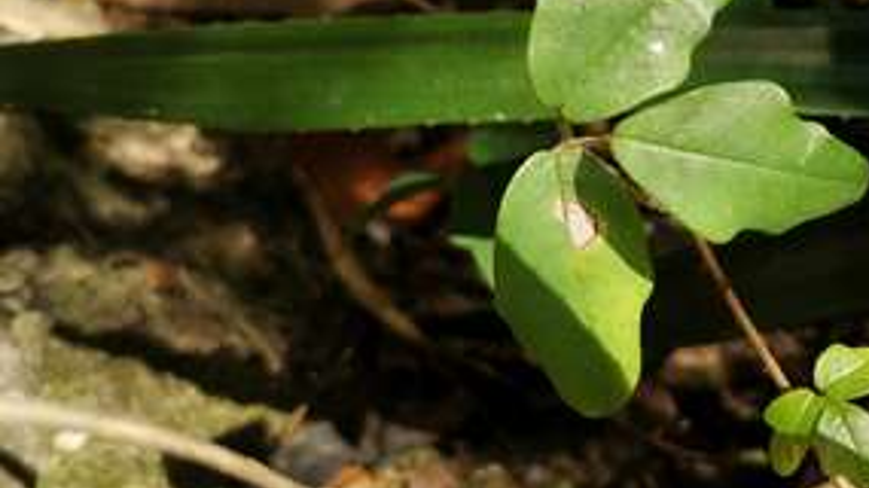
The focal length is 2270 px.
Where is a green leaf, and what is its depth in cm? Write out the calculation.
Position in the image: (574, 276)
Edge pixels: (553, 150), (599, 413)
Size in pixels = sqrt((599 - 553)**2 + (413 - 150)**2) = 267 px
Real size ~ 3.7 cm
Distance from the camera = focal length * real size / size in pixels = 2270 * 3.7 / 267 = 31.5 cm
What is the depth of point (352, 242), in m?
0.434
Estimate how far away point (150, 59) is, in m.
0.374
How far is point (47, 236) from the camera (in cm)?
40.8
